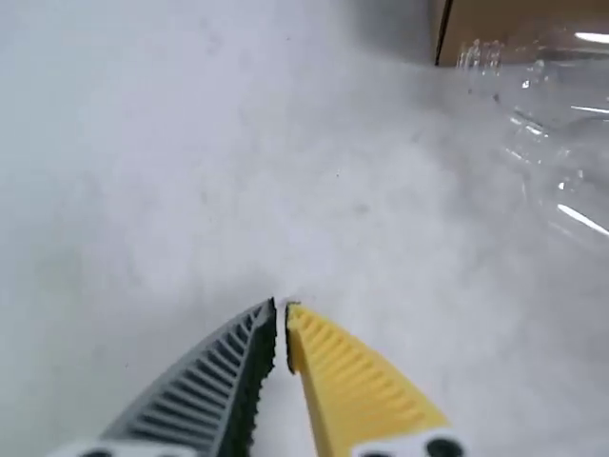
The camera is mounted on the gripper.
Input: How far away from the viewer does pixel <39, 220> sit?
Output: 17.9 centimeters
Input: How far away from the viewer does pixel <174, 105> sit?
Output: 18.8 centimeters
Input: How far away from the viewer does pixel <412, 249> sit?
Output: 16.1 centimeters
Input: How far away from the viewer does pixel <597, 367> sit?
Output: 14.5 centimeters
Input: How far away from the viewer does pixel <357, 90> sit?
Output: 18.2 centimeters
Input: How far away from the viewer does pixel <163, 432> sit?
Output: 8.2 centimeters
